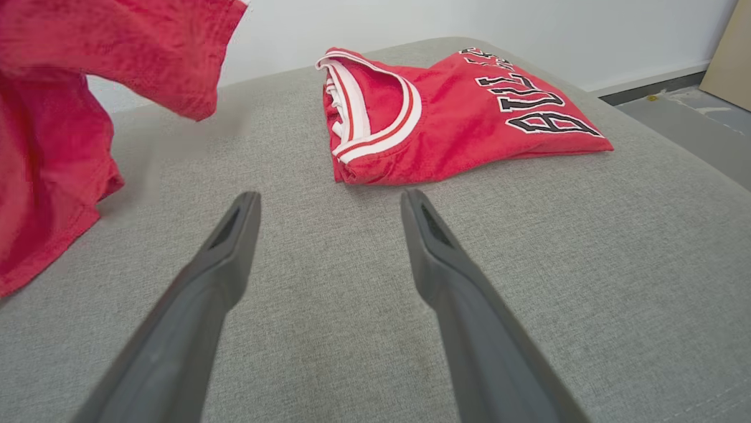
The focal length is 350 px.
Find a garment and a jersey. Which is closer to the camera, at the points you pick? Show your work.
Garment: at (27, 49), depth ≈ 21.2 cm
Jersey: at (457, 115), depth ≈ 27.0 cm
Depths: 21.2 < 27.0
Closer: garment
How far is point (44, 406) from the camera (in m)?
0.18
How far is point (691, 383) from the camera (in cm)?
15.0
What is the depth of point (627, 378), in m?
0.16
